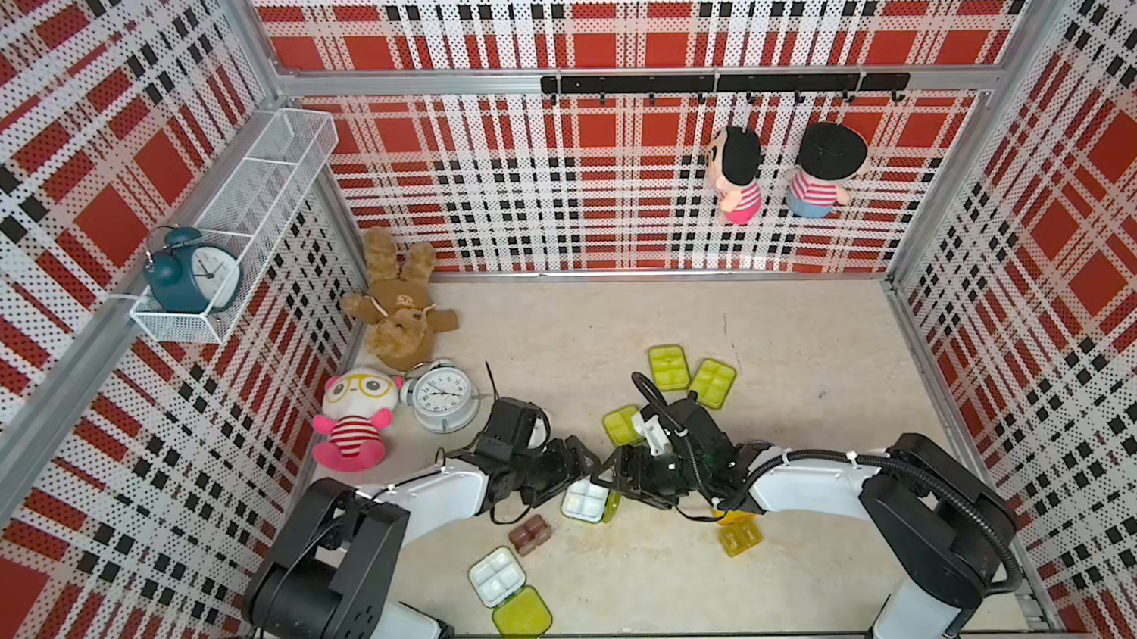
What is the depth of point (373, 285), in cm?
110.9
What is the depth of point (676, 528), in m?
0.88
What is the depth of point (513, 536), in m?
0.86
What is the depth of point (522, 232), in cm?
120.6
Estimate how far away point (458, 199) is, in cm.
113.5
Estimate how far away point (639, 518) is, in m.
0.87
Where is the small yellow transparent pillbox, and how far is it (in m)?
(735, 540), 0.847 m
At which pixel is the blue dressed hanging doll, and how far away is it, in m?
(829, 154), 0.939 m
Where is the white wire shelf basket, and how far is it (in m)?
(243, 220), 0.788 m
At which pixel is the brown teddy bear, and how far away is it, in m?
(399, 310), 1.051 m
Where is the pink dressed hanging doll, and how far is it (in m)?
(734, 163), 0.963 m
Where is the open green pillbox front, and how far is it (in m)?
(521, 620), 0.804 m
